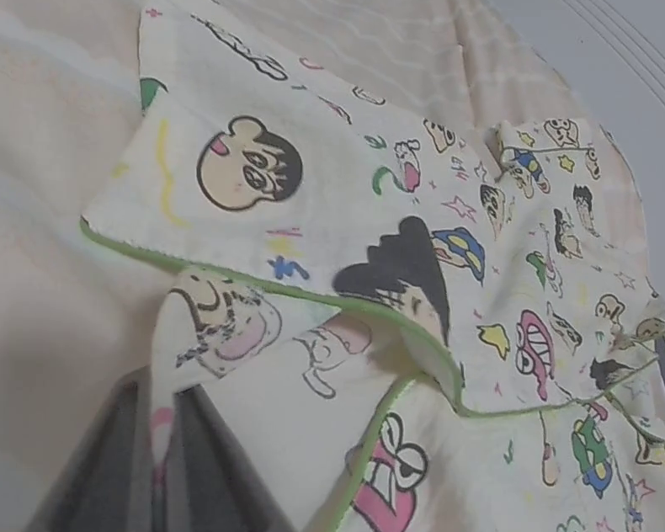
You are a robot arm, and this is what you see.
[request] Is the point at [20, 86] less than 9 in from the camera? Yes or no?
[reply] Yes.
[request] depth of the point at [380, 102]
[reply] 28.3 cm.
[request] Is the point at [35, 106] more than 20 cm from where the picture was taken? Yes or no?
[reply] No.
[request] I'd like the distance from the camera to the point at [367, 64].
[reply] 37.5 cm.
